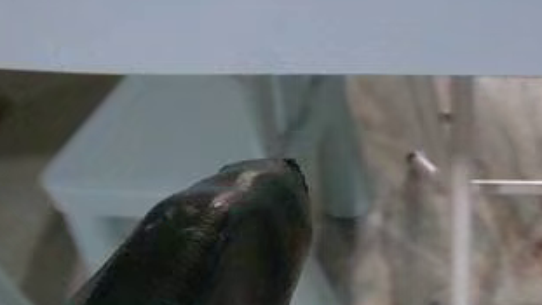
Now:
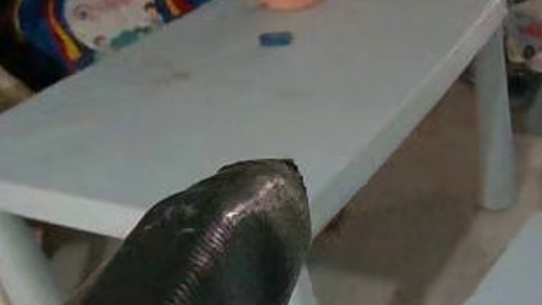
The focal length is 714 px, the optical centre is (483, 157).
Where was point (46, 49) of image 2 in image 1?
out of view
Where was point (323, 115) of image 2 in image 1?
out of view
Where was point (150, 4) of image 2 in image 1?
out of view
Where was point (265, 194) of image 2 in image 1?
on the gripper
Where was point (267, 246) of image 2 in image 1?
on the gripper
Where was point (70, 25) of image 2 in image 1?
out of view
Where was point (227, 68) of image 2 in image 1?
out of view
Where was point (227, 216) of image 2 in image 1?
on the gripper
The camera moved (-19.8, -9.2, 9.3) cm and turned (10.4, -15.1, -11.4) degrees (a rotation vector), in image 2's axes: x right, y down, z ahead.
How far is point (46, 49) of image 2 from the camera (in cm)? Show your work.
Same point in image 1: out of view, so can't triangulate
Depth ≈ 123.4 cm
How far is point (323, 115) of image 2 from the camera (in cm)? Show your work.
Same point in image 1: out of view, so can't triangulate
Depth ≈ 85.6 cm
